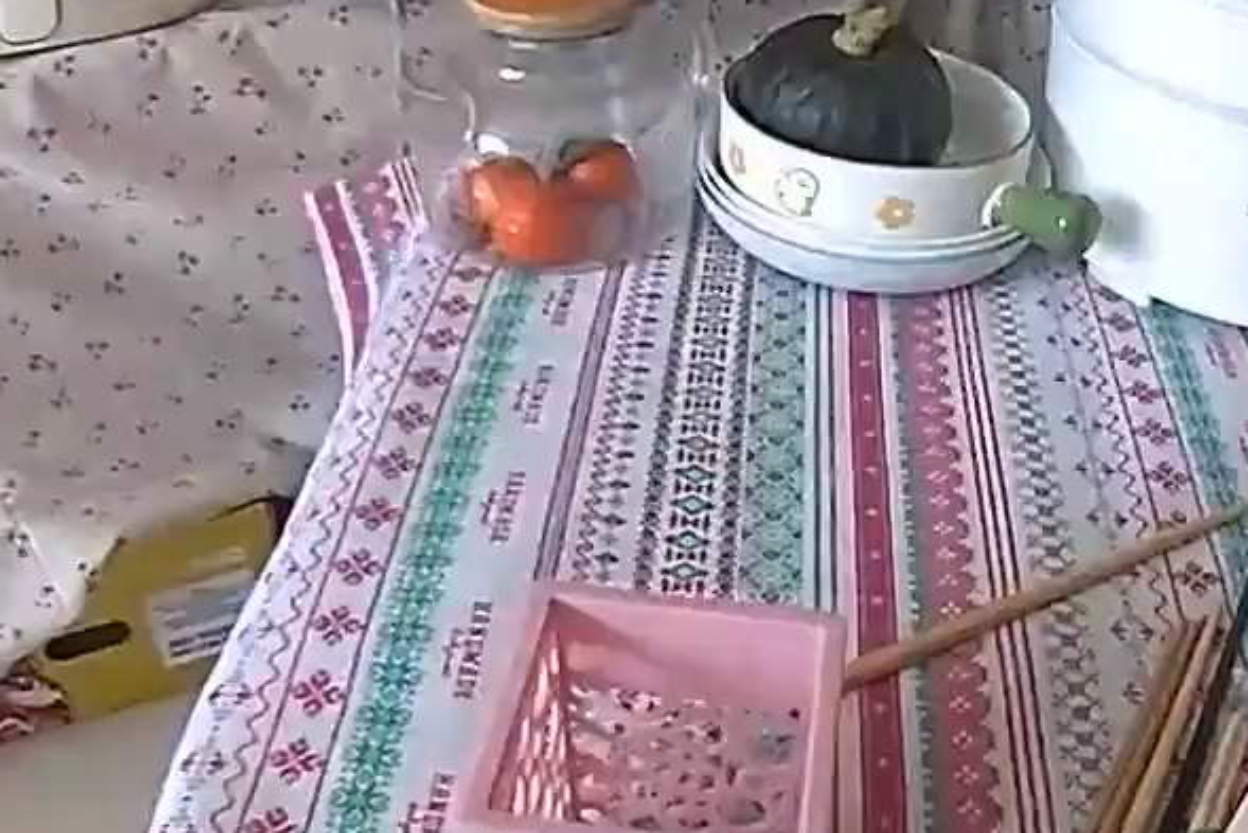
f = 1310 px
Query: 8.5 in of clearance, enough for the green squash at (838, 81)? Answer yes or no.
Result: yes
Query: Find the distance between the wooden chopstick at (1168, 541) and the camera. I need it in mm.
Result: 487 mm
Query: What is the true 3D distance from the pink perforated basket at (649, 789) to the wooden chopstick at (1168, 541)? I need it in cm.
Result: 24.5 cm
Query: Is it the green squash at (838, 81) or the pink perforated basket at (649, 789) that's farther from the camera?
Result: the green squash
